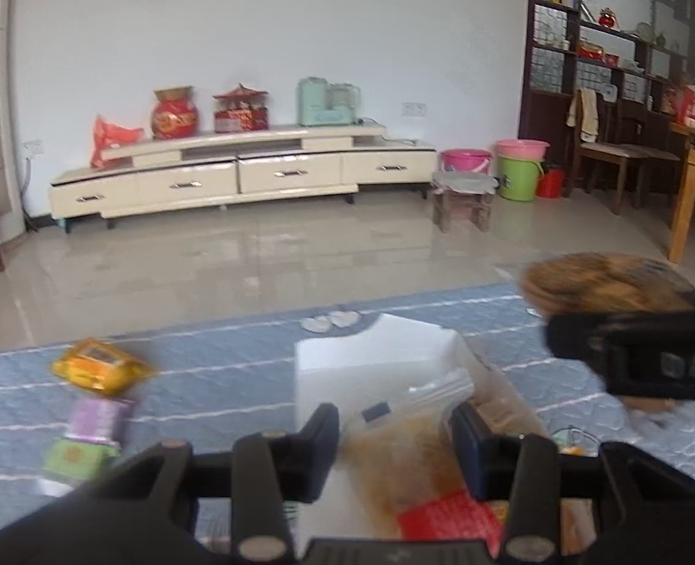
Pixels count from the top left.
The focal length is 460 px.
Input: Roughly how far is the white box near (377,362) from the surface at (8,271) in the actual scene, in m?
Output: 2.25 meters
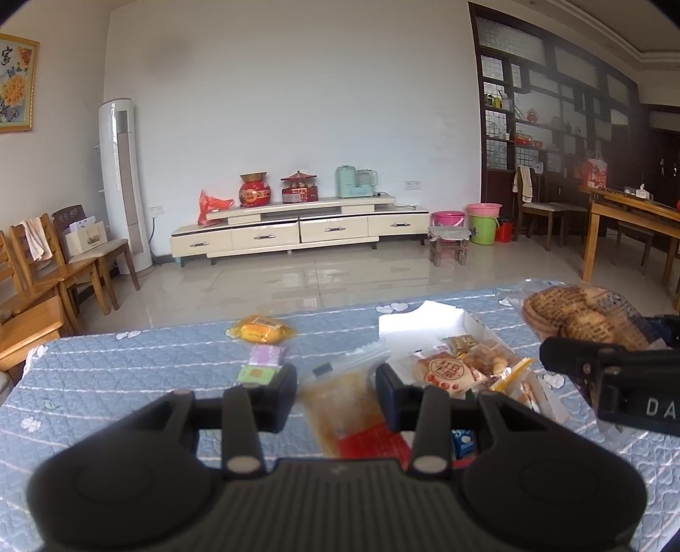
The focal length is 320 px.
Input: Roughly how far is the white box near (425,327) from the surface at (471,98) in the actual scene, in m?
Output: 2.91 meters
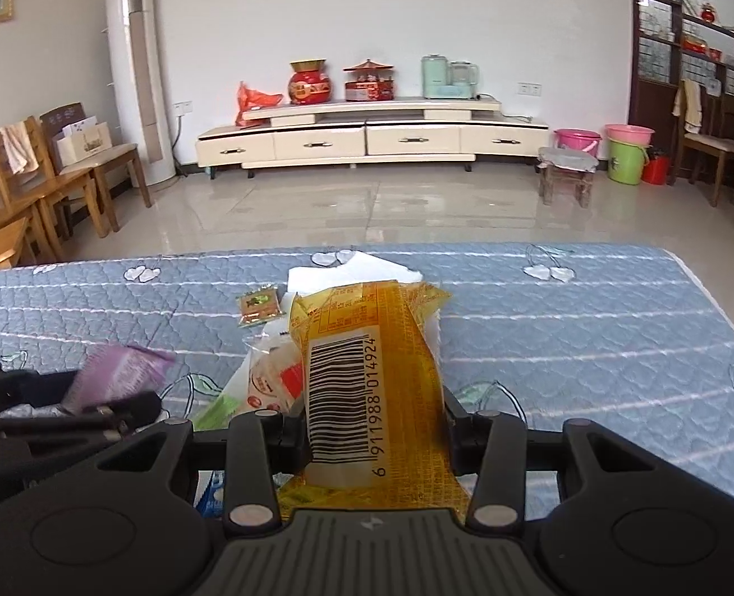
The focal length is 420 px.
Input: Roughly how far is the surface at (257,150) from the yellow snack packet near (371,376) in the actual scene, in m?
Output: 2.55 meters
